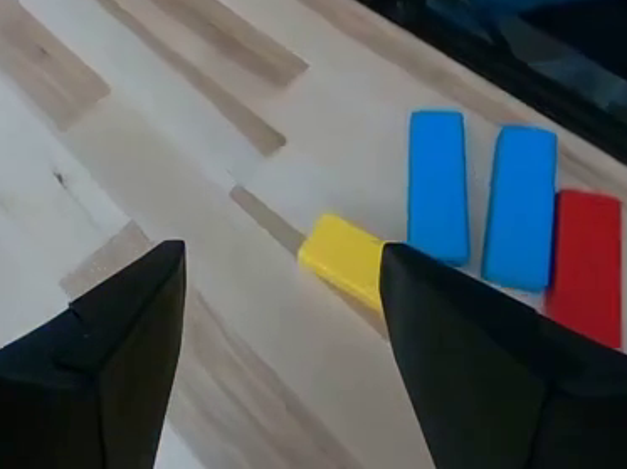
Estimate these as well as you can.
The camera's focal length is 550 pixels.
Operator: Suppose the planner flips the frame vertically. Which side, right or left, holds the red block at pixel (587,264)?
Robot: right
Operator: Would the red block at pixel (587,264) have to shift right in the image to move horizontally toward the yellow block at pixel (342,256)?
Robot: no
